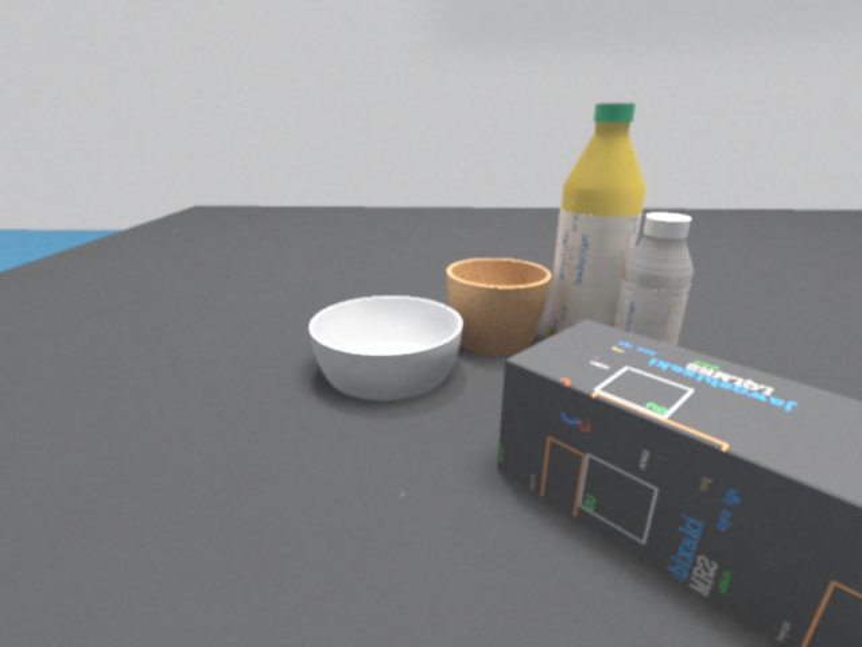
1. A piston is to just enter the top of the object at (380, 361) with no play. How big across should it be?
about 5 inches
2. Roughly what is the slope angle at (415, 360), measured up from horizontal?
about 87 deg
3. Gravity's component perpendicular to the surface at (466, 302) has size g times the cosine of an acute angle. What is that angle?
about 84 deg
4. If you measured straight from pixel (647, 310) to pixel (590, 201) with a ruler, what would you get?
about 4 inches
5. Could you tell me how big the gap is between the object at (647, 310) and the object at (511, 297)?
about 2 inches
